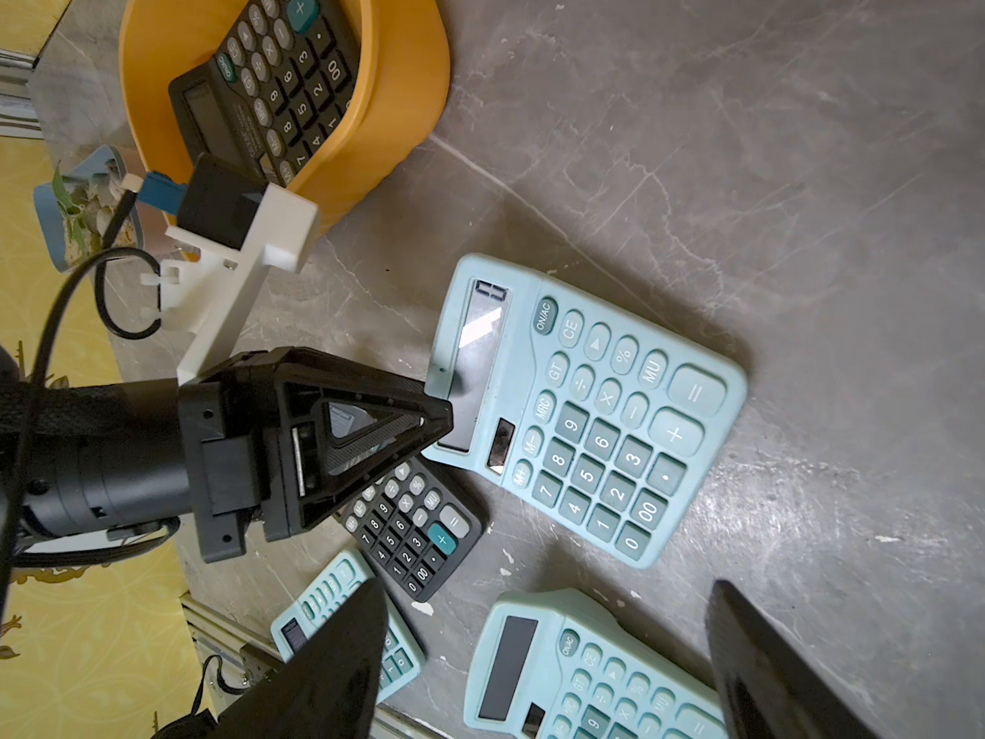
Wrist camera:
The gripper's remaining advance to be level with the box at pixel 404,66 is 17.4 centimeters.
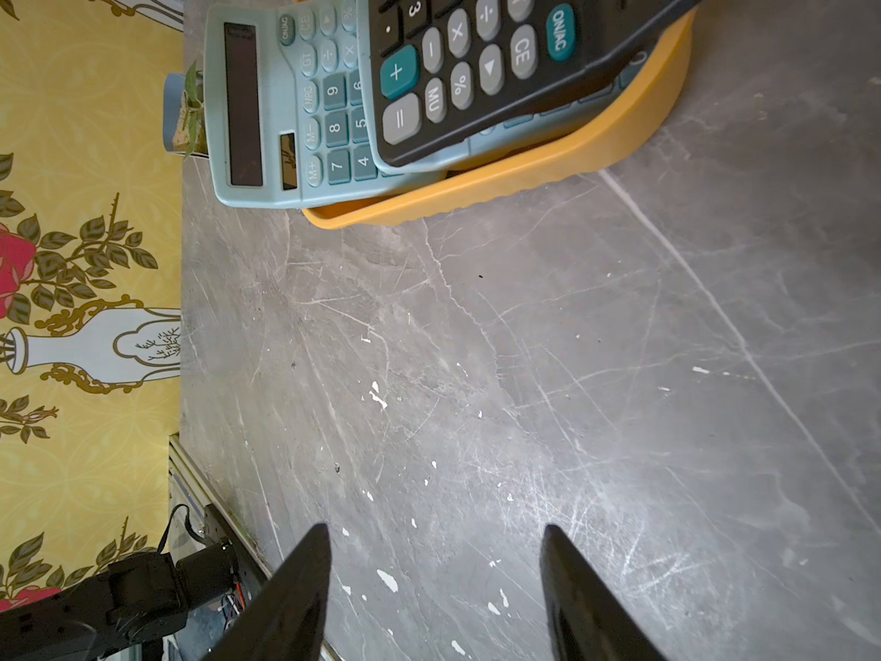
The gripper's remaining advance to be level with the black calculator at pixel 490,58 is 12.3 centimeters.
